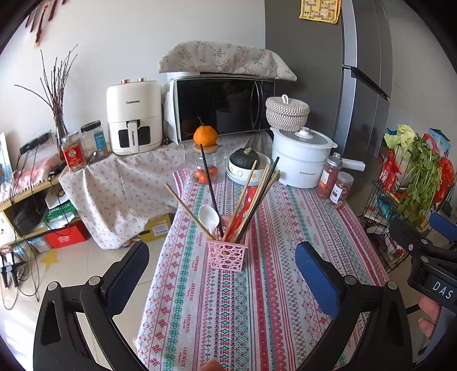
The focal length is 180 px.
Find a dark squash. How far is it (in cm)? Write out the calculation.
Position in the image: (243, 157)
Edges: (229, 159), (259, 157)
Size in the image = √((259 − 229)² + (159 − 157)²) = 30 px
Real size ≈ 10.6 cm
Depth = focal length × real size ÷ size in the image = 180 × 10.6 ÷ 30 = 63.6 cm
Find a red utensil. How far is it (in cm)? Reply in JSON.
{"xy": [246, 205], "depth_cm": 35.2}
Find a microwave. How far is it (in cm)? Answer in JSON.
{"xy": [229, 103], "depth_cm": 65.9}
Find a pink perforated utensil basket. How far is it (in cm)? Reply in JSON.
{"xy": [226, 255], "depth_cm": 33.2}
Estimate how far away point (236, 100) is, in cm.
66.6
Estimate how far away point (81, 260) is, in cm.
63.5
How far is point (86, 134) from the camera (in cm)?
50.9
